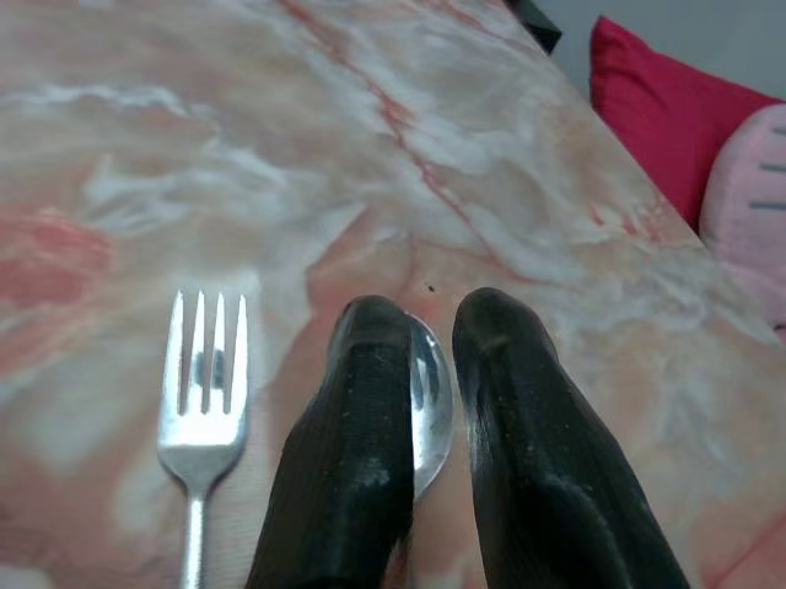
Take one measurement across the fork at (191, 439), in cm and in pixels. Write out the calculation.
Real span ≈ 2.3 cm
Opposite edges: (159, 437), (243, 443)
Span in pixels = √((243 - 159)² + (443 - 437)²) = 84 px
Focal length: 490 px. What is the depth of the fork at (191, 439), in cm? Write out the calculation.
Distance from the camera = focal length × real span / span in pixels = 490 × 2.3 / 84 = 13.4 cm
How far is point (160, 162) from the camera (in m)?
0.21
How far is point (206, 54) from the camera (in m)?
0.28
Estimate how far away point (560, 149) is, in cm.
33.7
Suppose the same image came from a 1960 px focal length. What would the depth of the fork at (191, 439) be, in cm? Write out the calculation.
Distance from the camera = focal length × real span / span in pixels = 1960 × 2.3 / 84 = 53.7 cm
